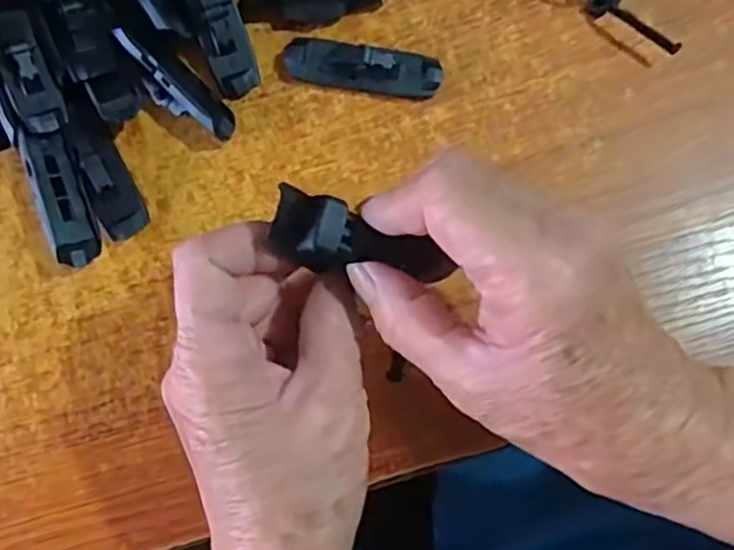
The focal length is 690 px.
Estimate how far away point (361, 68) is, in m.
0.32
